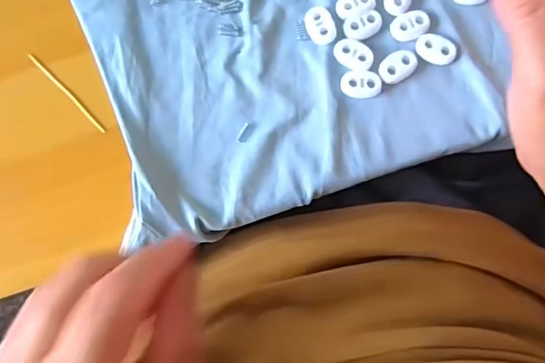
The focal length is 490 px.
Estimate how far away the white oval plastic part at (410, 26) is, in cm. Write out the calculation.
Edge pixels: (389, 26), (430, 26)
Actual size ≈ 2.3 cm
Apparent size = 430 − 389 = 41 px
Depth = focal length × actual size / apparent size = 490 × 2.3 / 41 = 27.5 cm
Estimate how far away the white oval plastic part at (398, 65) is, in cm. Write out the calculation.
Edge pixels: (380, 77), (415, 55)
Actual size ≈ 2.4 cm
Apparent size = √((415 − 380)² + (77 − 55)²) = 41 px
Depth = focal length × actual size / apparent size = 490 × 2.4 / 41 = 28.7 cm
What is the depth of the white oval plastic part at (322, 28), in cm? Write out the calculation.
Edge pixels: (320, 6), (320, 45)
Actual size ≈ 2.2 cm
Apparent size = 45 − 6 = 39 px
Depth = focal length × actual size / apparent size = 490 × 2.2 / 39 = 27.6 cm
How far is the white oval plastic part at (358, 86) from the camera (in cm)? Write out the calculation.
Edge pixels: (340, 84), (382, 84)
Actual size ≈ 2.4 cm
Apparent size = 382 − 340 = 42 px
Depth = focal length × actual size / apparent size = 490 × 2.4 / 42 = 28.0 cm
